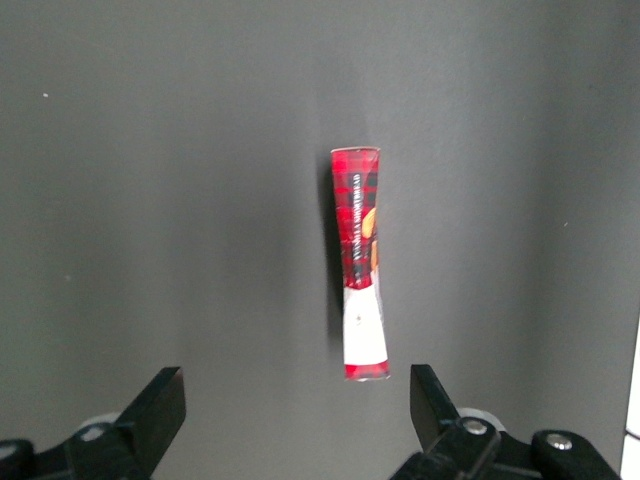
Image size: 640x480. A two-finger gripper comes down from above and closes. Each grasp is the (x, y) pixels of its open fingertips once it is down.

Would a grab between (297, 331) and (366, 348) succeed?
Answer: No

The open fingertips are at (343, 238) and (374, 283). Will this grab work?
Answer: No

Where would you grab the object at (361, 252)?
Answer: [[331, 266], [388, 262]]

